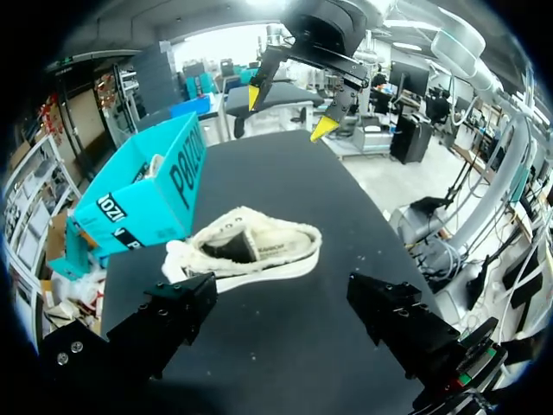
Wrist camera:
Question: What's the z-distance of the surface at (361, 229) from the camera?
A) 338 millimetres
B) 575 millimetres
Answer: A

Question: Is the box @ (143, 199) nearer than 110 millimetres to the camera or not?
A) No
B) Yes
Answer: A

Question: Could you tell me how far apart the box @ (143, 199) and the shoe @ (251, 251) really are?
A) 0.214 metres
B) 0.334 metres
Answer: A

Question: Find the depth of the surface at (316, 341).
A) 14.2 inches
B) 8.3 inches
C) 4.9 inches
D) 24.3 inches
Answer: B

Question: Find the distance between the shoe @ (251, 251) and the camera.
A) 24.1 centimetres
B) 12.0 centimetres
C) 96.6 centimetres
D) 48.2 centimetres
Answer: A

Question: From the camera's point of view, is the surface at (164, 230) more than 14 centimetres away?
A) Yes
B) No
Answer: A

